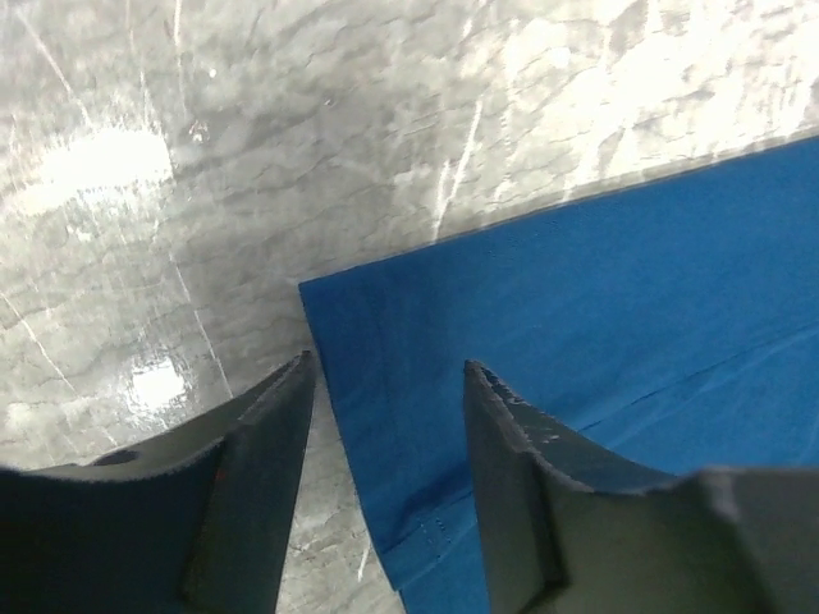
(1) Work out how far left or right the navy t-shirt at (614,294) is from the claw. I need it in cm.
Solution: The side offset from the fingertips to the navy t-shirt at (614,294) works out to 8.8 cm to the right.
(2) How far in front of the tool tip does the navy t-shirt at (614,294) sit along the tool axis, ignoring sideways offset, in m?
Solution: Projected onto the approach axis, the distance from the fingertips to the navy t-shirt at (614,294) comes to 0.051 m.
